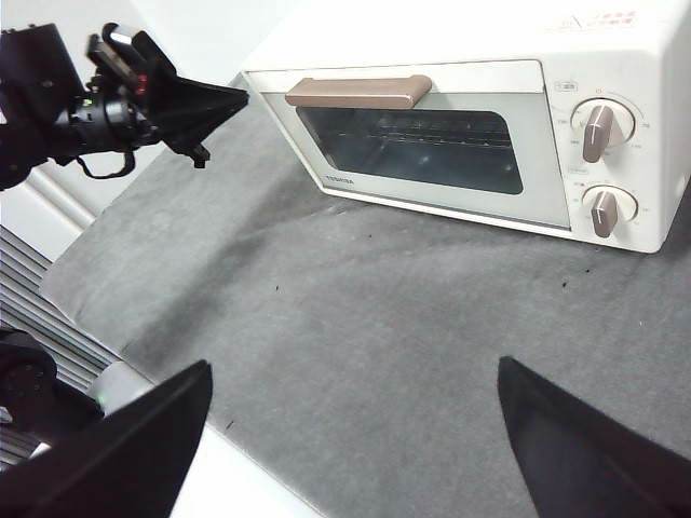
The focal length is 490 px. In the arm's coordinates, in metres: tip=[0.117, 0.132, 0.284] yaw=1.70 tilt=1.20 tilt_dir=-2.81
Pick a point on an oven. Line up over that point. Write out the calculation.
Oven: at (605, 53)
Going straight down, the gripper lands: below the picture
Offset right in the picture ≈ 0.120 m
Offset up in the picture ≈ 0.204 m
Picture right, in the arm's axes = (cos(yaw), sin(yaw)) = (cos(1.70), sin(1.70)) = (-0.129, 0.992)
Picture up, in the arm's axes = (-sin(yaw), cos(yaw)) = (-0.992, -0.129)
Move = offset right × picture right + offset up × picture up = 0.120 × (-0.129, 0.992) + 0.204 × (-0.992, -0.129) = (-0.218, 0.093) m
Goal = tip + move = (0.117, 0.132) + (-0.218, 0.093) = (-0.101, 0.225) m
Length of the move = √((-0.218)² + 0.093²) = 0.237 m
Lined up before the move (within 0.02 m)? 0.237 ≥ 0.02, so no
